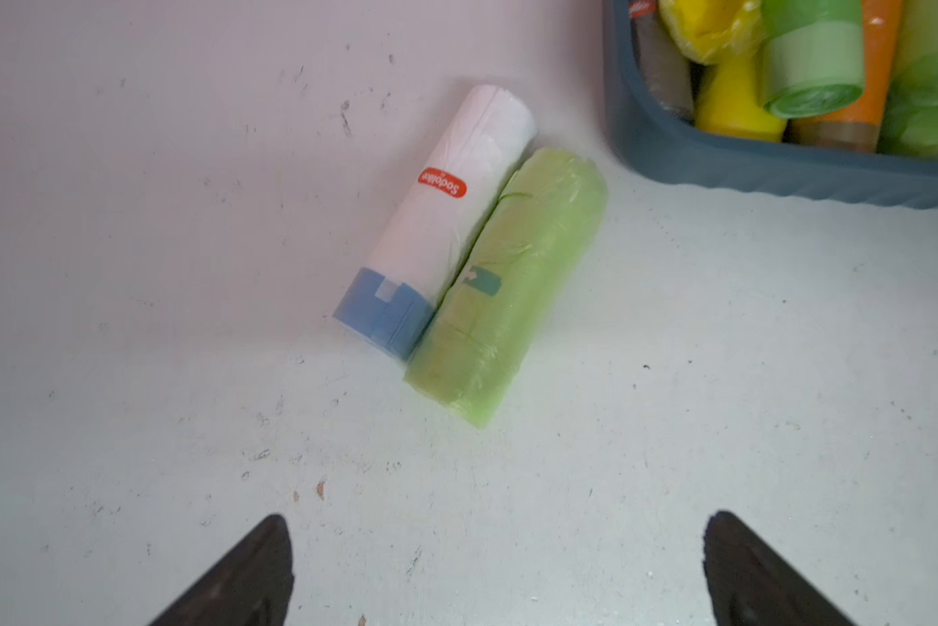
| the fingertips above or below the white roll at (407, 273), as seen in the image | below |
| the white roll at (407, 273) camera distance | 218 millimeters |
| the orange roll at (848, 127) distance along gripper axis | 192 millimeters |
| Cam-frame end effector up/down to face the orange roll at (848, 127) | up |
